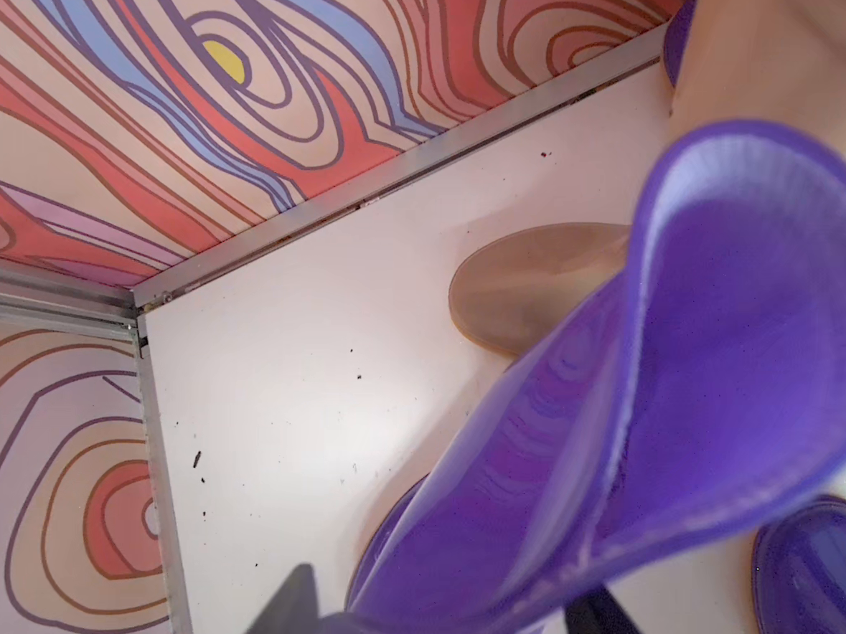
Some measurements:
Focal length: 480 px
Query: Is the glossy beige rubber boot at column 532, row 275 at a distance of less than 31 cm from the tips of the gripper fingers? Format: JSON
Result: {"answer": true}
